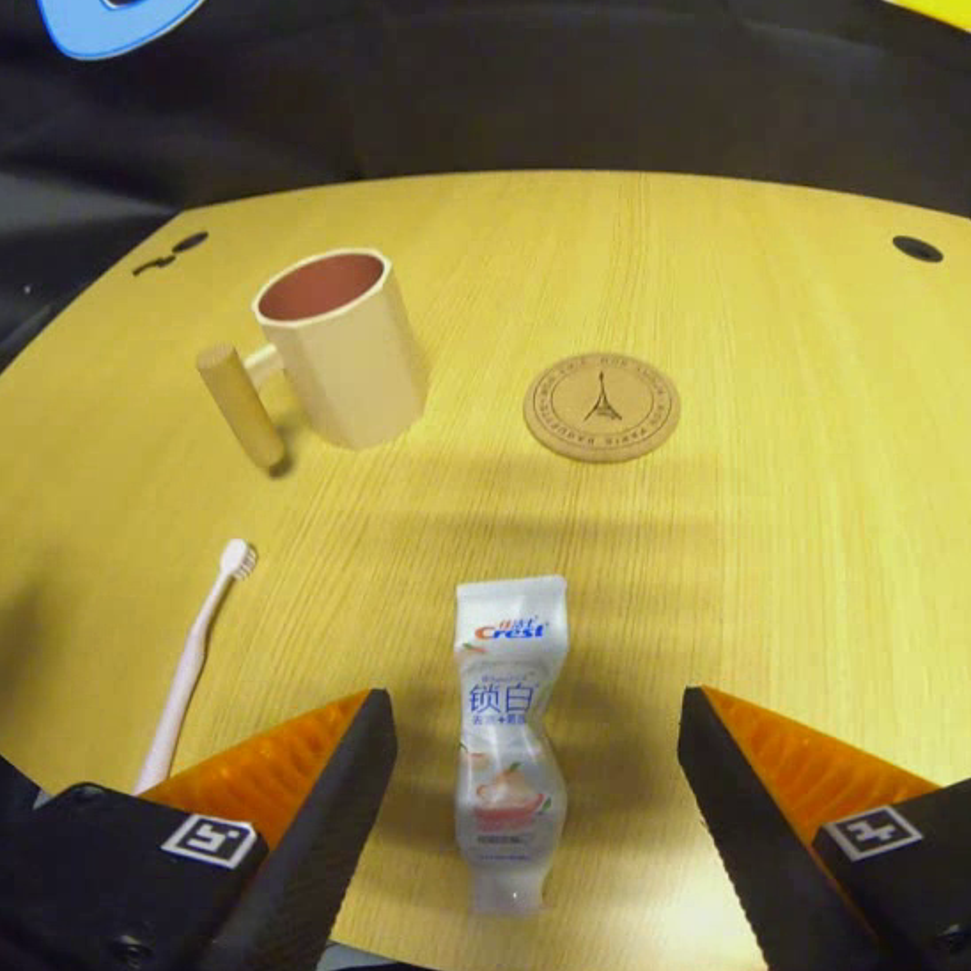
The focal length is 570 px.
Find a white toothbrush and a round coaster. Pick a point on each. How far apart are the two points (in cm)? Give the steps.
White toothbrush: pixel (236, 560), depth ≈ 26.6 cm
Round coaster: pixel (599, 401), depth ≈ 32.6 cm
Offset in the image plane ≈ 21.5 cm
Depth offset = 32.6 - 26.6 = 6.0 cm
Straight-line distance = √(offset in the image plane² + depth offset²) = √(21.5² + 6.0²) = 22.3 cm
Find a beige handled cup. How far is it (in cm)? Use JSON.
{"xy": [323, 348], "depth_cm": 26.5}
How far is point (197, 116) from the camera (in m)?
0.49
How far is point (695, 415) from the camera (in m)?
0.31
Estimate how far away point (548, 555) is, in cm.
26.3
